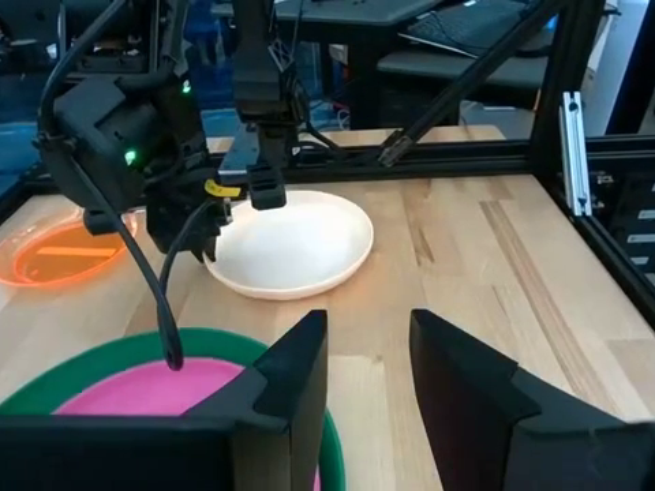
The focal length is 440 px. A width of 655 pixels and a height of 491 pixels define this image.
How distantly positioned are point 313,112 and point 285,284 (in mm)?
622

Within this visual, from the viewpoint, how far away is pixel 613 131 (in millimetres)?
1385

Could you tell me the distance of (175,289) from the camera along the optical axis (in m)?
0.455

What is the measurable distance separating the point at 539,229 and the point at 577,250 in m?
0.048

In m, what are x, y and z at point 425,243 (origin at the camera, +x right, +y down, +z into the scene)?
(0.109, -0.002, 0.497)

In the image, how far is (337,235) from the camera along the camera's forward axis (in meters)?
0.512

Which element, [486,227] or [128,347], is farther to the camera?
[486,227]

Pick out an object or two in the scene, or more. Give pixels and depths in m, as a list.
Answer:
- plate [294, 246]: 0.503 m

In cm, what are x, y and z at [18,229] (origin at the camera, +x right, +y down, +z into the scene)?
(-39.8, -2.0, 56.3)

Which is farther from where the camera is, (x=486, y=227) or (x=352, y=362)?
(x=486, y=227)

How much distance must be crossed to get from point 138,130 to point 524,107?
70.2 cm

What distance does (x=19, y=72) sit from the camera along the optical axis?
5.671ft

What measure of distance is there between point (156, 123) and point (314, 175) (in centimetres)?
33.0

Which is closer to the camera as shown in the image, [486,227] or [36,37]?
[486,227]

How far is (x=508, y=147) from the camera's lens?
0.633m

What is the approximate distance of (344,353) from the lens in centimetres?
37.6

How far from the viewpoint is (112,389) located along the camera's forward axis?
31.3 cm

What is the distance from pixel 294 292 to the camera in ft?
1.385
